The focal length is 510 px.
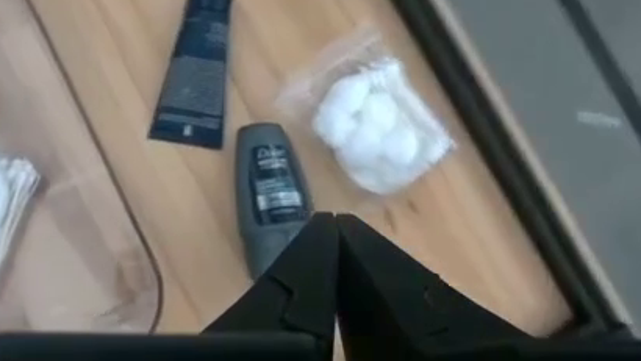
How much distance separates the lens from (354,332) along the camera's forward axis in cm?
8.4

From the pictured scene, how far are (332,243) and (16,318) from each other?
27.1 cm

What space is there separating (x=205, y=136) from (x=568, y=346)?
0.986 feet

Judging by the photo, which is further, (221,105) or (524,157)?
(524,157)

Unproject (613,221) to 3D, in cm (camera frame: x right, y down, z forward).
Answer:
(79.7, 10.8, 142.7)

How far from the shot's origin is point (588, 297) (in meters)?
0.368

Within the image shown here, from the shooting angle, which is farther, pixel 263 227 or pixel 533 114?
pixel 533 114

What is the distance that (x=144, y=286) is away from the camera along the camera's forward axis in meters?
0.304

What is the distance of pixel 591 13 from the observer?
1.485 m

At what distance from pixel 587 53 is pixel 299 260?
1.627m

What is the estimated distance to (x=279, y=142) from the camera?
31.2 centimetres

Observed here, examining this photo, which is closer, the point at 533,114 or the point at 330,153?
the point at 330,153

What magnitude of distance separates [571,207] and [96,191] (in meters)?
1.353

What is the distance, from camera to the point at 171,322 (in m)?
0.306

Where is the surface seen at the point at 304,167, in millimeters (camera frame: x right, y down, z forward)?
(-11, -9, 336)

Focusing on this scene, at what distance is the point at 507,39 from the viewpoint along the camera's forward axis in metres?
1.402

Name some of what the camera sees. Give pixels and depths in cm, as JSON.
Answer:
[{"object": "dark blue flat tube", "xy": [197, 83], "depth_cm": 31.2}, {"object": "white crinkly packet", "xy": [372, 132], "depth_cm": 33.6}]

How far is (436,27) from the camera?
35.4cm
